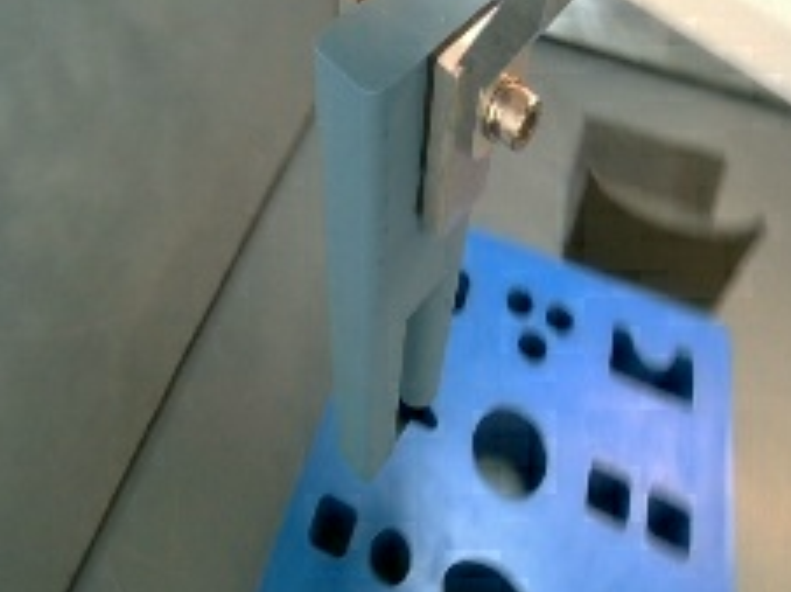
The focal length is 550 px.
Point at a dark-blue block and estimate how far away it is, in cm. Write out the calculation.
Position in the image: (558, 537)
Endpoints: (306, 476), (729, 476)
Span in pixels = 729 − 306 = 423 px
Real span ≈ 23.9 cm
Depth = focal length × real span / span in pixels = 550 × 23.9 / 423 = 31.1 cm
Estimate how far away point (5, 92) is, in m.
0.322
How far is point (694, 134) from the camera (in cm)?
52.3
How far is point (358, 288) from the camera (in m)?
0.151
